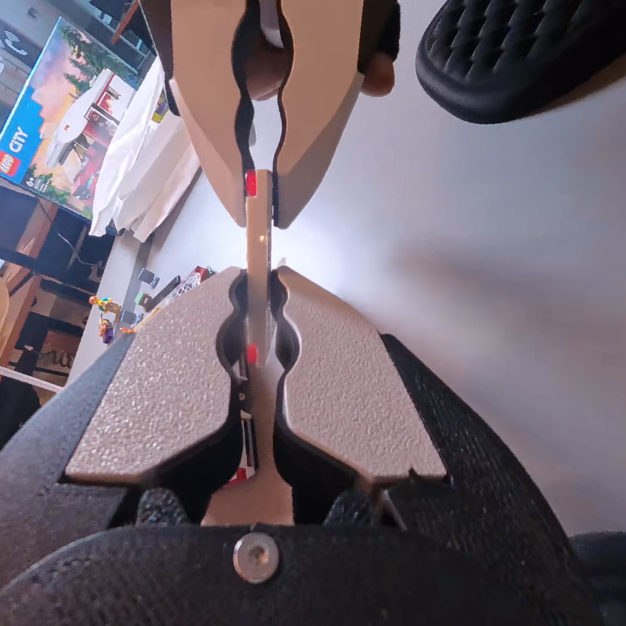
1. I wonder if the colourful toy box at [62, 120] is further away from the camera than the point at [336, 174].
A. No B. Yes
B
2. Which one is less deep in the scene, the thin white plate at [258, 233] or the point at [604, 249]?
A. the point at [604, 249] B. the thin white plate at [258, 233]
B
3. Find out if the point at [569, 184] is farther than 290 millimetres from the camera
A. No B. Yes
A
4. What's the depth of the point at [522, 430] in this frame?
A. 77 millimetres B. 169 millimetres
B
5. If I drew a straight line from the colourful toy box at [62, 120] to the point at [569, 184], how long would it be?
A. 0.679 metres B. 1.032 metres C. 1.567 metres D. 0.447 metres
A
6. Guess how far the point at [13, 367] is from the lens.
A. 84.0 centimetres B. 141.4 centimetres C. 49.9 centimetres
B
